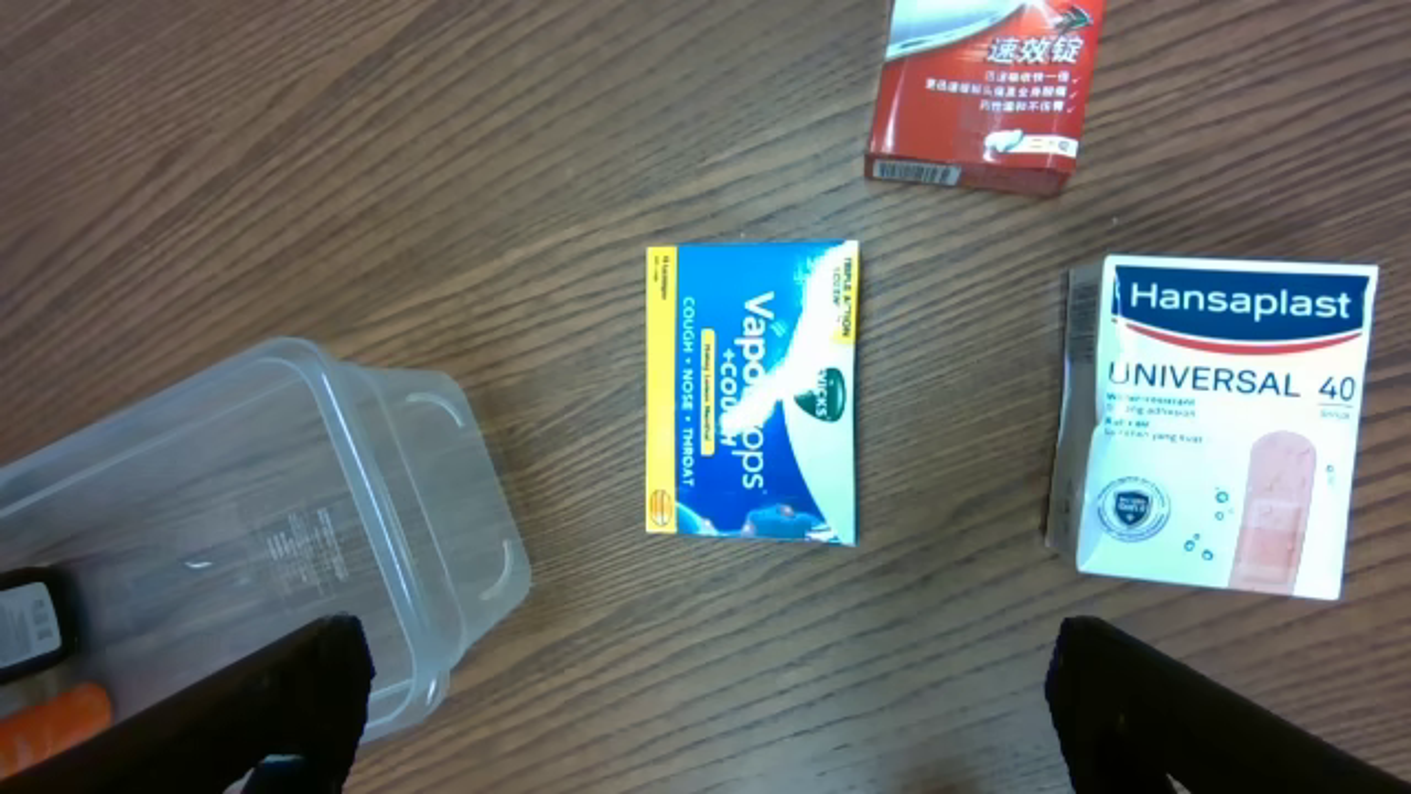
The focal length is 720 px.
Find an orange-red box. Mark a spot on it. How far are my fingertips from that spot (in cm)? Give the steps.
Where the fingertips would meet: pixel (697, 657), depth ~ 9.5 cm
Orange-red box: pixel (986, 73), depth ~ 24.6 cm
Ahead = object depth - fingertip depth = 24.6 - 9.5 = 15.1 cm
Right of the fingertips ~ 10.0 cm
Down from the fingertips ~ -14.6 cm
Distance = sqrt(ahead**2 + right**2 + down**2) = sqrt(15.1**2 + 10.0**2 + (-14.6)**2) = 23.3 cm
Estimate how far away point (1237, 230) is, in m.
0.256
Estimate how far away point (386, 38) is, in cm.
32.7
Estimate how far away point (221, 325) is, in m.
0.353
